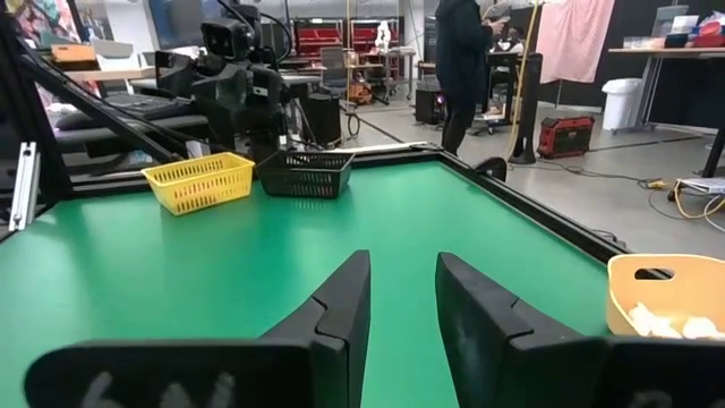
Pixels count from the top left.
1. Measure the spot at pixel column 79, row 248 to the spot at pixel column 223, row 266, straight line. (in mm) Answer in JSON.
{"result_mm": 240}
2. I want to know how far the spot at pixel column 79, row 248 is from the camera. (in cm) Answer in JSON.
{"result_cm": 53.4}
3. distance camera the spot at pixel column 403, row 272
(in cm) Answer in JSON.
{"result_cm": 45.5}
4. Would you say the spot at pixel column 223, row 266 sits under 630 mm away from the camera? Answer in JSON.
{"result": true}
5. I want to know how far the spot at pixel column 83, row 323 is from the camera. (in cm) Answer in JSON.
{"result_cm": 38.3}
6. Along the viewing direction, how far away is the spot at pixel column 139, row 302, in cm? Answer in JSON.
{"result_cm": 41.6}
